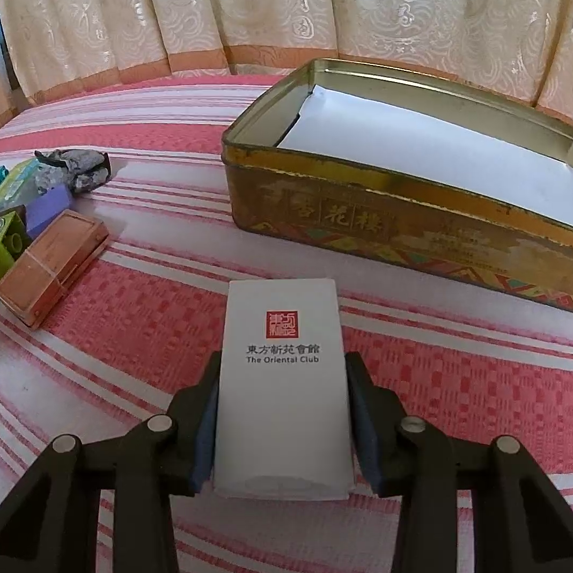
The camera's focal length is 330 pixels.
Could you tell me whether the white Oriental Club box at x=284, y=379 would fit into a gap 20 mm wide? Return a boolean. False
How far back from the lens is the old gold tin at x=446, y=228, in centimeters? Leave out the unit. 13.5
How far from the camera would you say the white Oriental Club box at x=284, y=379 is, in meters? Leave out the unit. 0.100
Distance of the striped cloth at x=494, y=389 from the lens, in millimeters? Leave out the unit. 117
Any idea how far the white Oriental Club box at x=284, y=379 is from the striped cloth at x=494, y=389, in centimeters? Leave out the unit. 9.6
